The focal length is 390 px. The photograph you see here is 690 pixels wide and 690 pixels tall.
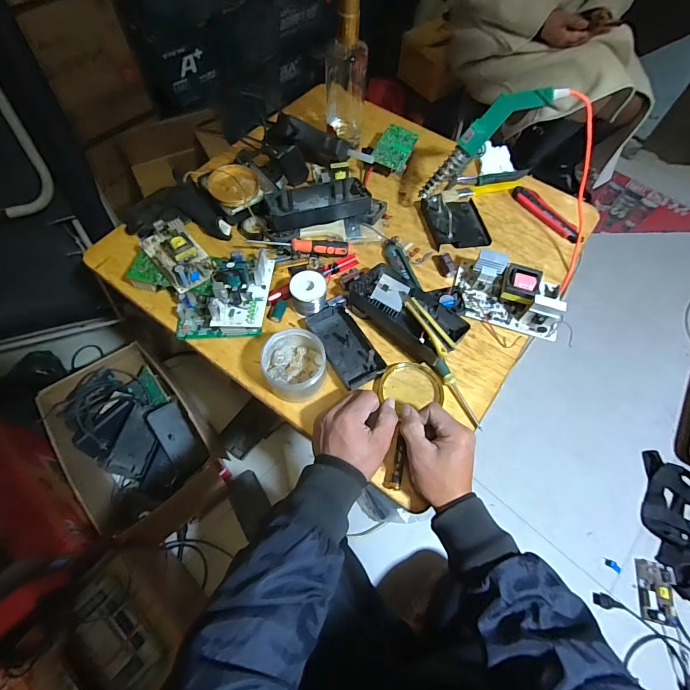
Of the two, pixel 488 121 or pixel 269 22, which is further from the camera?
pixel 269 22

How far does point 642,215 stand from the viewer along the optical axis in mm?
1431

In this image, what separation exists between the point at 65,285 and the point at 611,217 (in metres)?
1.785

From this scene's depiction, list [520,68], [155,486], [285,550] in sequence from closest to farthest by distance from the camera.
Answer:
1. [285,550]
2. [155,486]
3. [520,68]

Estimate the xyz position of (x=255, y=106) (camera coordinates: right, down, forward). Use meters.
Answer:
(-0.306, -0.814, 1.320)

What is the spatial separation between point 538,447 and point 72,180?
4.198 ft

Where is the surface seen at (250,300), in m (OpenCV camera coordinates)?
(-0.137, -0.065, 0.563)

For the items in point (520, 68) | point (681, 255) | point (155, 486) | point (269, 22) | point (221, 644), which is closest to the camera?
point (221, 644)

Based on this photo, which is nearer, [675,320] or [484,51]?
[484,51]

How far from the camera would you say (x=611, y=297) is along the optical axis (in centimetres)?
136.2

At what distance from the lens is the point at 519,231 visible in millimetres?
687

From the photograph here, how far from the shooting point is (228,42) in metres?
1.122

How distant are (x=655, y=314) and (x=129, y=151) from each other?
174.6cm

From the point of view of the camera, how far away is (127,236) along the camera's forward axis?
65.2 centimetres

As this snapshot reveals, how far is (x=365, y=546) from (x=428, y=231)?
71.1 centimetres

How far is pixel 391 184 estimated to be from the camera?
2.383 feet

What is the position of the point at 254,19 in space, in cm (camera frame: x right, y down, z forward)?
(-27.0, -96.8, 115.1)

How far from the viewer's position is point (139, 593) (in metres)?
0.607

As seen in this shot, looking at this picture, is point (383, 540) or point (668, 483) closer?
point (383, 540)

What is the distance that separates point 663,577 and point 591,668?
0.825 metres

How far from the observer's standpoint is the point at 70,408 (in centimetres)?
88.1

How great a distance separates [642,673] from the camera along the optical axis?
2.660 ft

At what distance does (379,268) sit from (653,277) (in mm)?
1279
